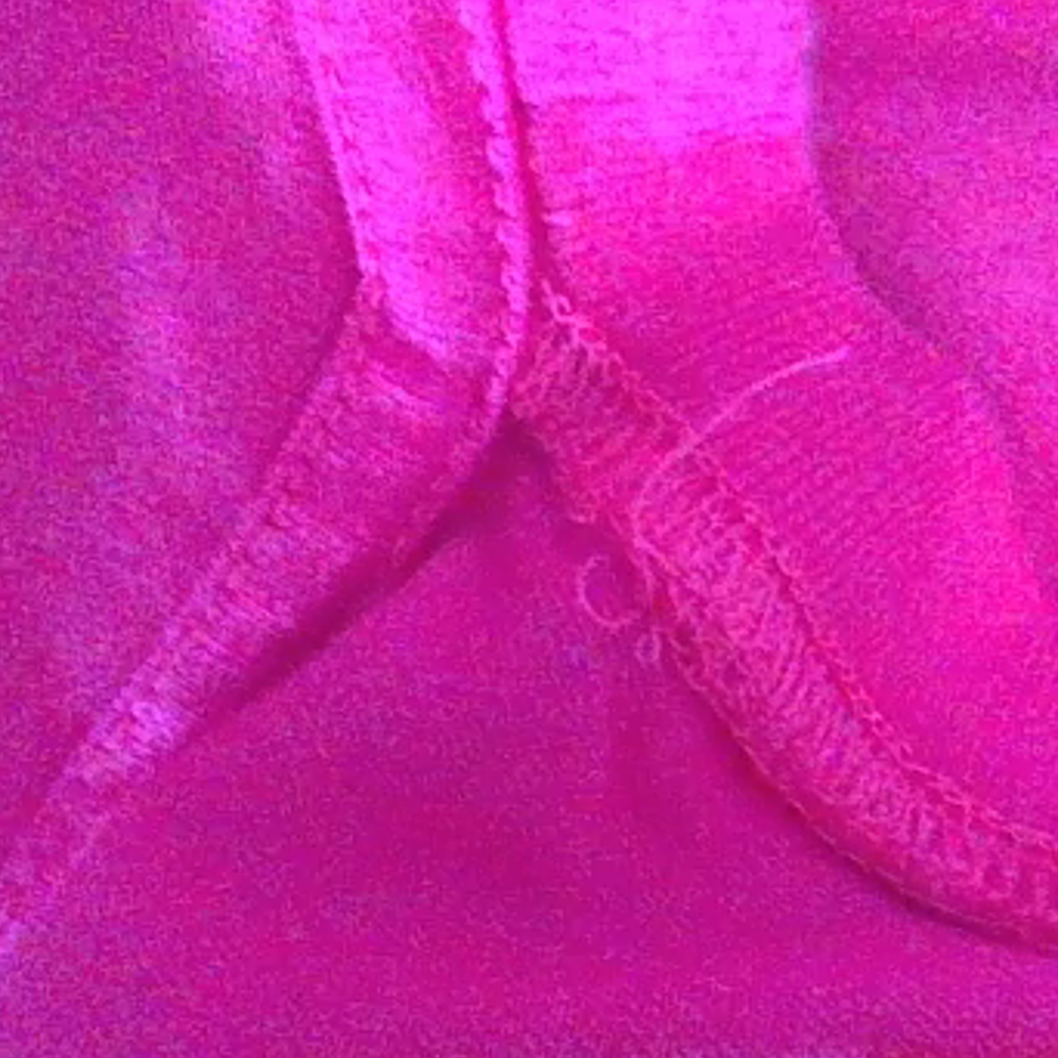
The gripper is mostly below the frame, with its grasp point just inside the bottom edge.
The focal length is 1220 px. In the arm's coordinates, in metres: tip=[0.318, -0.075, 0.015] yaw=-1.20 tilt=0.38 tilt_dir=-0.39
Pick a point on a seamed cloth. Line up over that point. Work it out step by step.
Seamed cloth: at (901, 310)
Spot straight below the gripper: (685, 1046)
Error right in the image: about 0.016 m
Error up in the image: about 0.055 m
Image right, in the arm's axes = (cos(yaw), sin(yaw)) = (cos(-1.20), sin(-1.20)) = (0.362, -0.932)
Image up, in the arm's axes = (-sin(yaw), cos(yaw)) = (0.932, 0.362)
Move = error right * image right + error up * image up = 0.016 * (0.362, -0.932) + 0.055 * (0.932, 0.362) = (0.057, 0.005) m
New position = tip + move = (0.318, -0.075) + (0.057, 0.005) = (0.375, -0.070) m
Distance to move = sqrt(0.057^2 + 0.005^2) = 0.057 m
Lined up before moving (within 0.02 m)? 0.057 >= 0.02, so no
